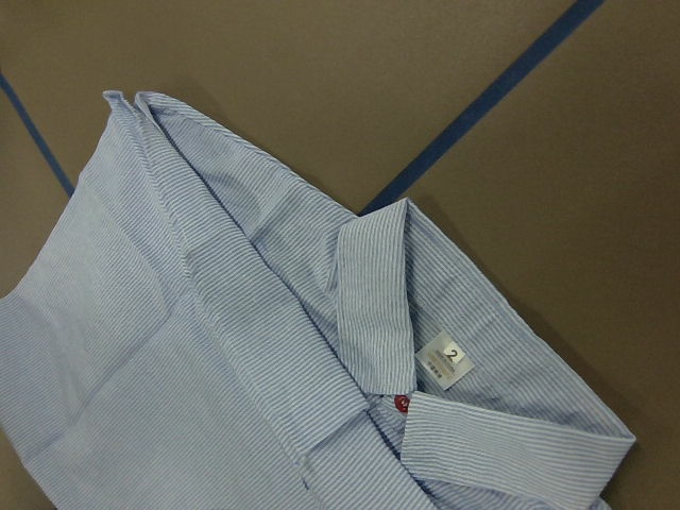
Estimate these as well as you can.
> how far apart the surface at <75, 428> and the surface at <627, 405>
41.8 cm
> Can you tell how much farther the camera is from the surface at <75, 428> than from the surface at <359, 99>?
13.2 cm
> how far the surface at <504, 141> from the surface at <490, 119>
1.4 cm
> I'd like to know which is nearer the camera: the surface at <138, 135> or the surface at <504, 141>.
The surface at <504, 141>
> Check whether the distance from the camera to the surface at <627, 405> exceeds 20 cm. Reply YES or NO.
YES
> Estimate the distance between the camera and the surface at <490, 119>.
26.0 cm
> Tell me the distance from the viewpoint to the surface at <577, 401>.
24.6 cm
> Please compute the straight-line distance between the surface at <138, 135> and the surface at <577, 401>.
33.4 cm
